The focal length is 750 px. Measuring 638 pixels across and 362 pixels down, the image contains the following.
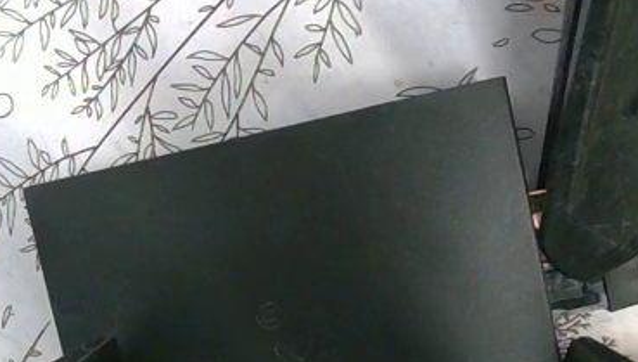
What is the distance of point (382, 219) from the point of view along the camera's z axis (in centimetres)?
14.3

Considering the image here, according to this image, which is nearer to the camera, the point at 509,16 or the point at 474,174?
the point at 474,174

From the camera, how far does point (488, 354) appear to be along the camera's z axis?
0.458ft

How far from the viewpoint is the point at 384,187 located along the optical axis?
14.3cm

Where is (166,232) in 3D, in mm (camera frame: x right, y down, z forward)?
(-30, 11, 151)

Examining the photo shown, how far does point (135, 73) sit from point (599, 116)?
10.5cm

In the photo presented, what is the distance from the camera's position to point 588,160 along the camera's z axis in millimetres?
128

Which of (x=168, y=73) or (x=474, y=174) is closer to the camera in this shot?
(x=474, y=174)

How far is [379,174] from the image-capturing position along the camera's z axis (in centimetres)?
14.3

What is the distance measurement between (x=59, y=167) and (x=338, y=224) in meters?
0.076

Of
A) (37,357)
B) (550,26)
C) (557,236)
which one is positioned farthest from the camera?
(37,357)

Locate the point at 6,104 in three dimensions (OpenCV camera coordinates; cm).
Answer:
(-7.4, -1.8, 18.3)

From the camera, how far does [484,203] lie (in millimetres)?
140

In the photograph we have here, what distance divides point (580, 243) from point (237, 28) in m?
0.089

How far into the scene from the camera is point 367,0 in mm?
169

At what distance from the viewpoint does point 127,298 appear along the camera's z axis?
0.499ft

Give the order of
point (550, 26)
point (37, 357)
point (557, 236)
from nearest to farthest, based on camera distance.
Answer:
1. point (557, 236)
2. point (550, 26)
3. point (37, 357)

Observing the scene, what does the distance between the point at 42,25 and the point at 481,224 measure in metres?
0.113

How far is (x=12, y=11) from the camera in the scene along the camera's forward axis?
0.600 feet

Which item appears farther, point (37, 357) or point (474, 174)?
point (37, 357)

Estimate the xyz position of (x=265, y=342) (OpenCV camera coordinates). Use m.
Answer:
(-0.011, 0.032, 0.147)

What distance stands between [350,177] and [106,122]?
0.220ft
